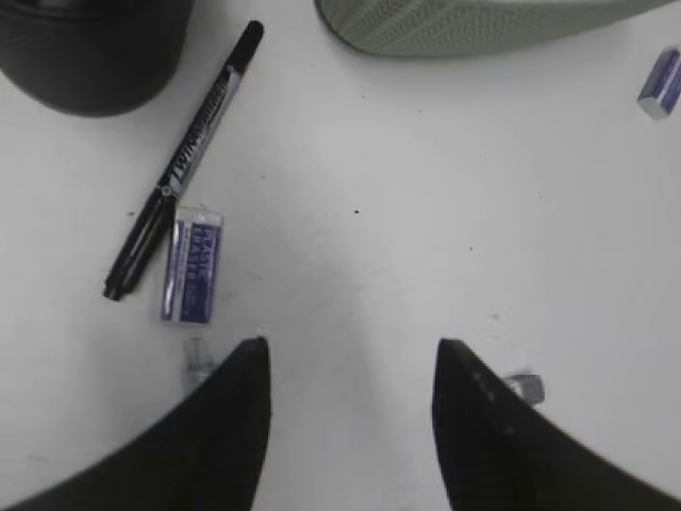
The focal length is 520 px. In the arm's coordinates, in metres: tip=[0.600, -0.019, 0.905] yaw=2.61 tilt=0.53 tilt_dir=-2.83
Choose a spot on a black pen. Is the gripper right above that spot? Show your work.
Black pen: at (154, 220)
Spot straight below the gripper: (244, 315)
Error right in the image ~ -0.040 m
Error up in the image ~ 0.042 m
Image right, in the arm's axes = (cos(yaw), sin(yaw)) = (cos(2.61), sin(2.61)) = (-0.862, 0.507)
Image up, in the arm's axes = (-sin(yaw), cos(yaw)) = (-0.507, -0.862)
Move = error right * image right + error up * image up = -0.040 * (-0.862, 0.507) + 0.042 * (-0.507, -0.862) = (0.013, -0.056) m
Target = tip + move = (0.600, -0.019) + (0.013, -0.056) = (0.613, -0.075) m
Length of the move = sqrt(0.013**2 + (-0.056)**2) = 0.057 m
Lined up (within 0.02 m)? 0.057 >= 0.02, so no
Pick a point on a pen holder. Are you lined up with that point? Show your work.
Pen holder: at (90, 58)
Spot straight below the gripper: (244, 315)
Error right in the image ~ -0.060 m
Error up in the image ~ 0.090 m
Image right, in the arm's axes = (cos(yaw), sin(yaw)) = (cos(2.61), sin(2.61)) = (-0.862, 0.507)
Image up, in the arm's axes = (-sin(yaw), cos(yaw)) = (-0.507, -0.862)
Move = error right * image right + error up * image up = -0.060 * (-0.862, 0.507) + 0.090 * (-0.507, -0.862) = (0.006, -0.108) m
Target = tip + move = (0.600, -0.019) + (0.006, -0.108) = (0.606, -0.127) m
Length of the move = sqrt(0.006**2 + (-0.108)**2) = 0.108 m
Lined up (within 0.02 m)? 0.108 >= 0.02, so no
